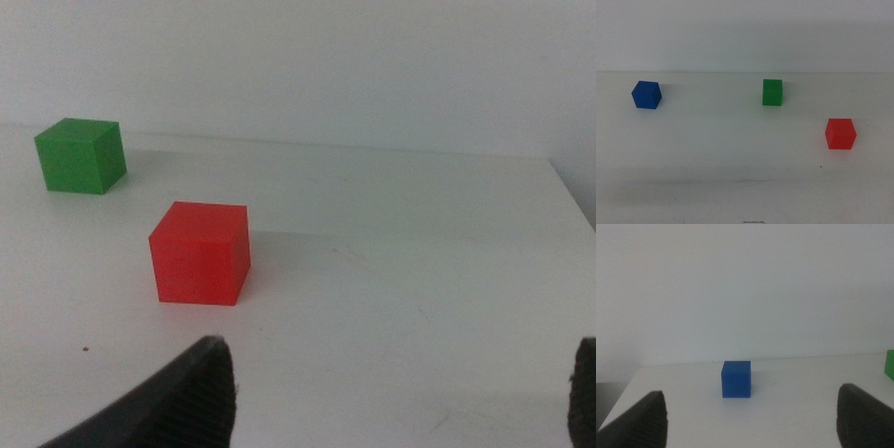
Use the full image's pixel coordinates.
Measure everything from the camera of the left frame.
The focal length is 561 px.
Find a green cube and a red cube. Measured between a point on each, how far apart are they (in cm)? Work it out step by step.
Green cube: at (80, 155), depth: about 48.9 cm
Red cube: at (201, 253), depth: about 35.9 cm
Offset across the image: about 16.5 cm
Depth offset = 48.9 - 35.9 = 13.0 cm
Straight-line distance = sqrt(offset across the image^2 + depth offset^2) = sqrt(16.5^2 + 13.0^2) = 21.0 cm
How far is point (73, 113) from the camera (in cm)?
63.1
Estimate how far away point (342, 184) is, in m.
0.55
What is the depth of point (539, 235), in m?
0.50
